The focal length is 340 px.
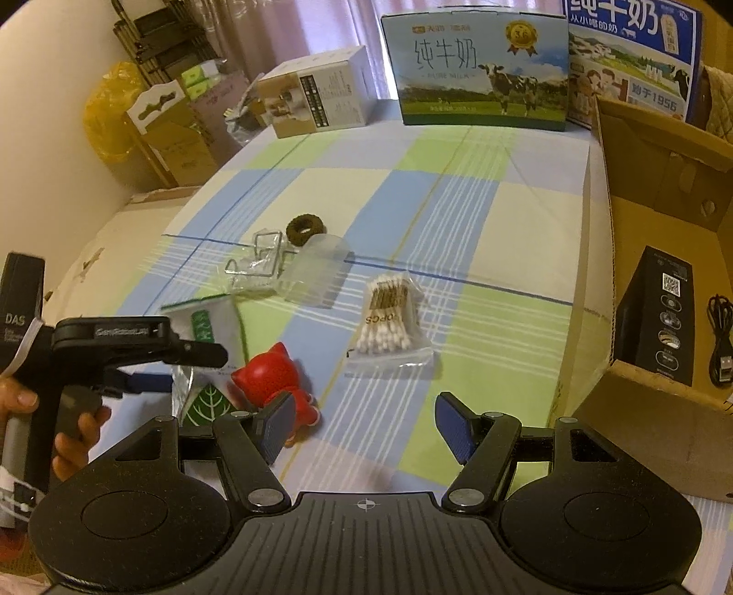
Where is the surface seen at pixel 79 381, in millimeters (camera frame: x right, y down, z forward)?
(-196, 44, 171)

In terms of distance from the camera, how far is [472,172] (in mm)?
399

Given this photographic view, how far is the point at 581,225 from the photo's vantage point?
0.311 m

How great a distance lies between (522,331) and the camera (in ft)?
0.858

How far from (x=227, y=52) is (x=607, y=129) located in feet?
6.362

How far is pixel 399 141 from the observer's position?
1.580 feet

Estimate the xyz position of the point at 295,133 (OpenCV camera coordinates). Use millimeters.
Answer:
(-133, -349, 573)

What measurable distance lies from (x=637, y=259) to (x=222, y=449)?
37.8 cm

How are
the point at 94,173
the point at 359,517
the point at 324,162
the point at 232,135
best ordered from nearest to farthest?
1. the point at 359,517
2. the point at 324,162
3. the point at 232,135
4. the point at 94,173

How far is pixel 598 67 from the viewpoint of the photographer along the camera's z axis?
31.9cm

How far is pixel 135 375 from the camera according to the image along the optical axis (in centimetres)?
25.4

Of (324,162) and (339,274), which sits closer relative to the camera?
(339,274)

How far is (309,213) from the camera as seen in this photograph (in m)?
0.389

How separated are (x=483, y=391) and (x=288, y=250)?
0.862ft

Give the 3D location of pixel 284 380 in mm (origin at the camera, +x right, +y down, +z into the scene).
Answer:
(-60, 46, 245)

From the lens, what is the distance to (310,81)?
475mm

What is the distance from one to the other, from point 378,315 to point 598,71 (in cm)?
50.7

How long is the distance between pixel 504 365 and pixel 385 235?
190 millimetres

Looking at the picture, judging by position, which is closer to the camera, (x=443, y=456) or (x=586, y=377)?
(x=586, y=377)

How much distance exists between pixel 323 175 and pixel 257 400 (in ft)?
1.151

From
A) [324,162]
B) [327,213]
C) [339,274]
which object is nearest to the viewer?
[339,274]

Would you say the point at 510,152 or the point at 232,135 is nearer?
the point at 510,152

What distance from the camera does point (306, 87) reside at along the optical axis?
19.10 inches
